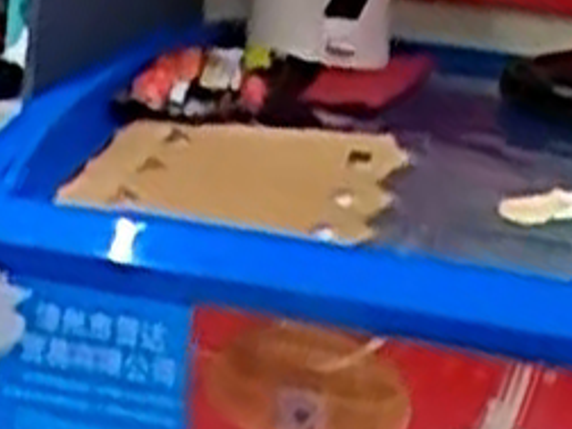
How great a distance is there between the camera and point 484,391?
116.8cm

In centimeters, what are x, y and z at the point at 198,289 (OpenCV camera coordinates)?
(-6.5, 5.6, 121.8)

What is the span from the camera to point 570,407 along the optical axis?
1155mm

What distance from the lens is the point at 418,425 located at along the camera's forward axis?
46.51 inches

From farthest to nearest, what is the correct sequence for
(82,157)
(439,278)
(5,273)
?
(82,157) → (5,273) → (439,278)

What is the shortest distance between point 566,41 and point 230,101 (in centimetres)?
40.8

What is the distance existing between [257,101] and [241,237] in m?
0.223

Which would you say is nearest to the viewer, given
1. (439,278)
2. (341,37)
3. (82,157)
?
(439,278)

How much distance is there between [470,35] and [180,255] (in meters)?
0.626

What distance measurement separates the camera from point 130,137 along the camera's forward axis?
137.6 cm

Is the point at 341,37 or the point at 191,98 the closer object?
the point at 191,98

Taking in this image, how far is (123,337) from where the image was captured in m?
1.228

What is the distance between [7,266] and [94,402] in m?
0.125

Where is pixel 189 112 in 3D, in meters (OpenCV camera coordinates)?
(-0.083, -0.088, 1.407)

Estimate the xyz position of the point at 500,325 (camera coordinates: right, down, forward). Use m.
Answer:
(0.152, 0.079, 1.152)

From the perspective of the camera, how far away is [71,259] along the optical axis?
125.1 cm

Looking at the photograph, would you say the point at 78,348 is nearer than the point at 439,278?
No

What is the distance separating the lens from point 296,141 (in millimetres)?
1356

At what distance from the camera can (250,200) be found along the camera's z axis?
1271 millimetres

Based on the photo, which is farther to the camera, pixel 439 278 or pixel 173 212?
pixel 173 212

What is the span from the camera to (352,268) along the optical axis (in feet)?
3.794

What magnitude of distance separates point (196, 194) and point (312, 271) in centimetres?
15.8

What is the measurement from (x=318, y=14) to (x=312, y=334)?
505mm
